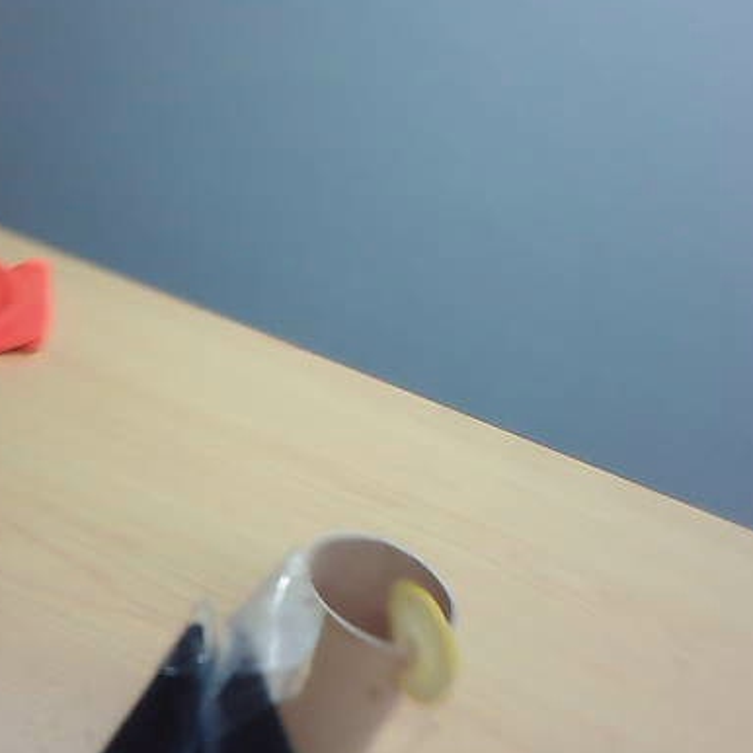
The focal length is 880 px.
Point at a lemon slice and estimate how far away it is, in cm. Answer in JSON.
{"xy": [422, 636], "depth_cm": 38.8}
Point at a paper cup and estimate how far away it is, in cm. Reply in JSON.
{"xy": [346, 666], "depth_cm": 40.0}
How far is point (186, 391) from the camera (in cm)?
71.1
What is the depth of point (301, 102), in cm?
144.5
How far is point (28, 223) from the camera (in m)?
1.686
